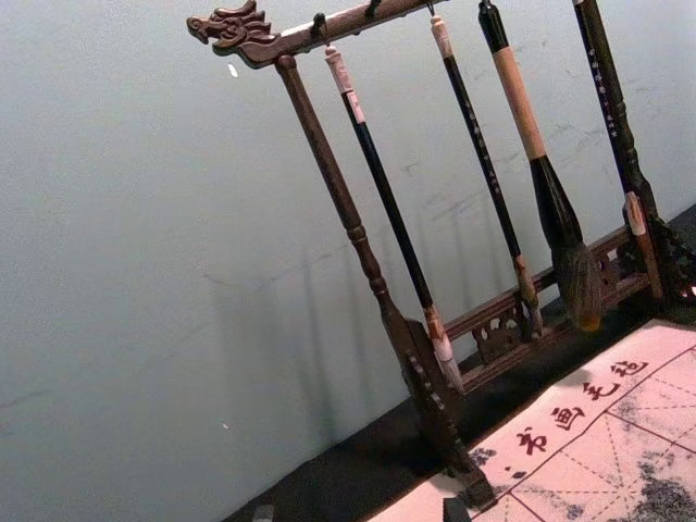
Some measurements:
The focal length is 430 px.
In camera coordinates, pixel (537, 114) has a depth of 447 millimetres.
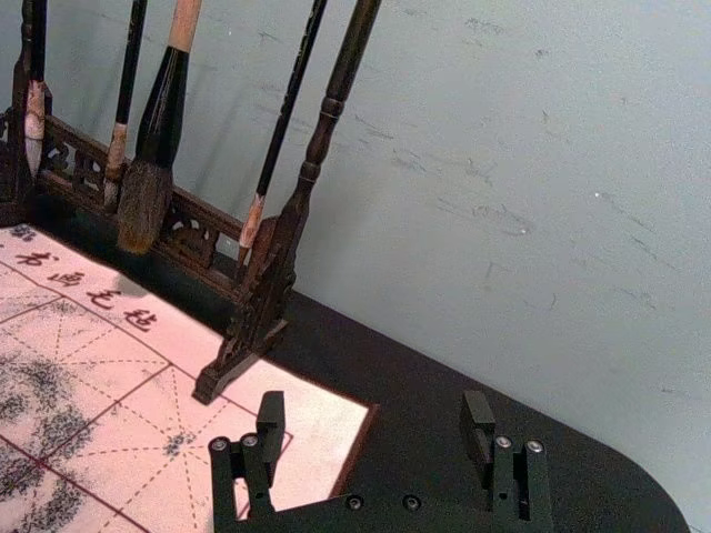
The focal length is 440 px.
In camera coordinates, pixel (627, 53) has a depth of 315 millimetres.
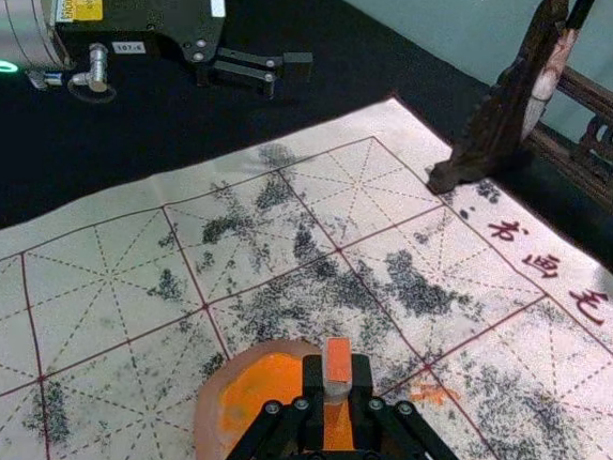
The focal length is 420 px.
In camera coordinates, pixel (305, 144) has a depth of 377 millimetres.
